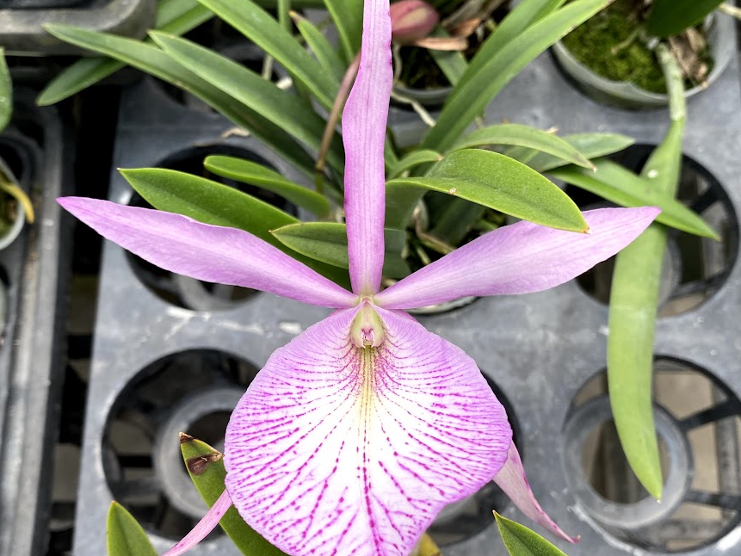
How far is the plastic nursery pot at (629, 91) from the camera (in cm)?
26.6
